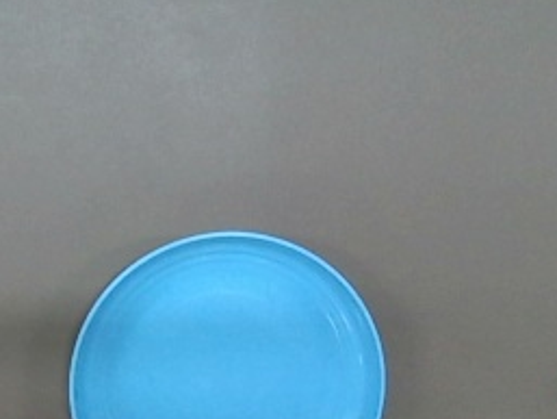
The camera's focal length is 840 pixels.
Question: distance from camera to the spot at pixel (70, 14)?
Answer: The camera is 50.9 centimetres from the spot at pixel (70, 14).

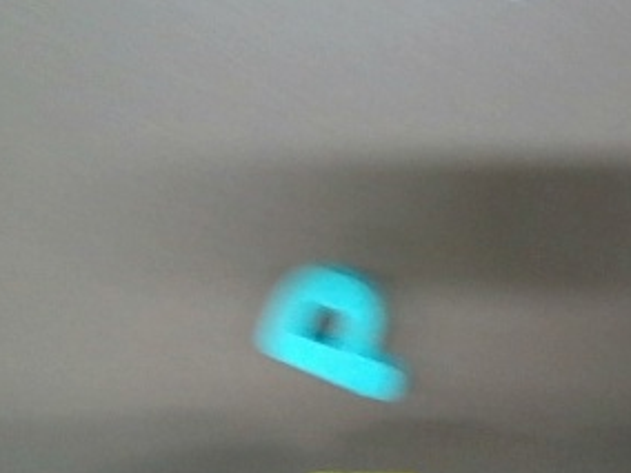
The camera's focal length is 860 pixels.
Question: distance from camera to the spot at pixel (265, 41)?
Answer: The camera is 19.1 centimetres from the spot at pixel (265, 41).

